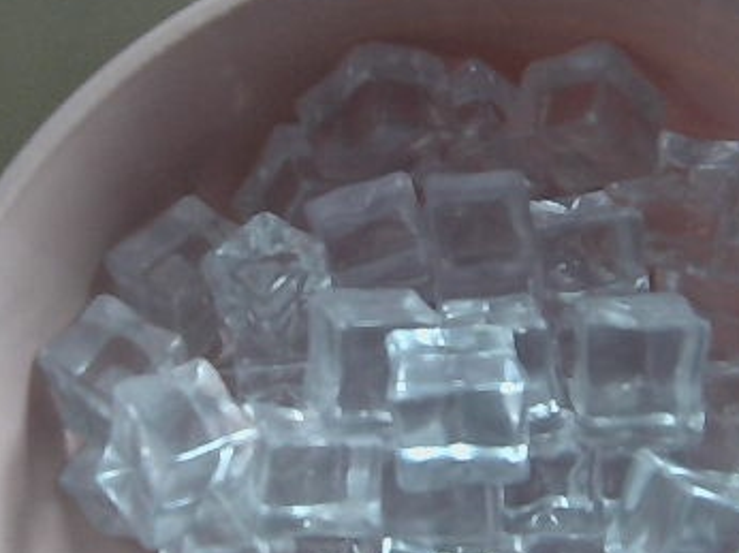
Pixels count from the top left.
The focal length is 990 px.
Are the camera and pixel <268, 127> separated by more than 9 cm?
yes
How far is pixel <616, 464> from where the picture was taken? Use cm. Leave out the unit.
18.9
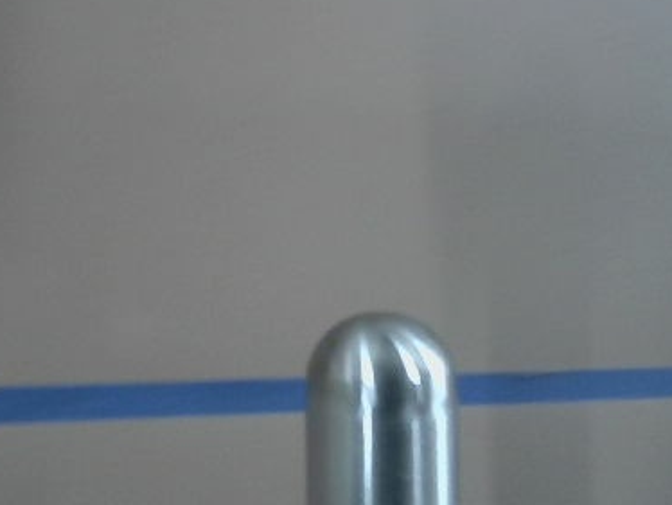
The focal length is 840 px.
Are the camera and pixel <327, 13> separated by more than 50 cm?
no
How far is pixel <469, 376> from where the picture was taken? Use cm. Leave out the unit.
26.2
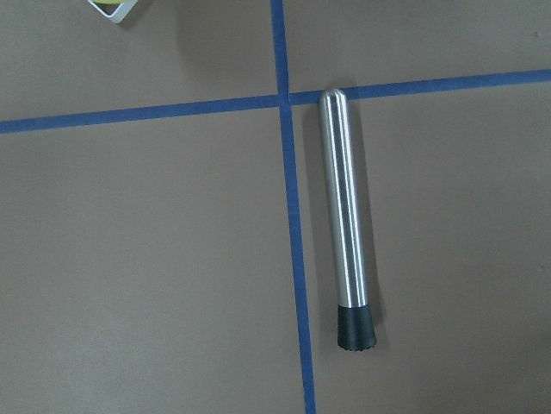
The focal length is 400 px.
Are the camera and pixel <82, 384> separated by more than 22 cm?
yes
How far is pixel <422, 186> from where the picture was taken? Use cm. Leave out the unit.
33.6
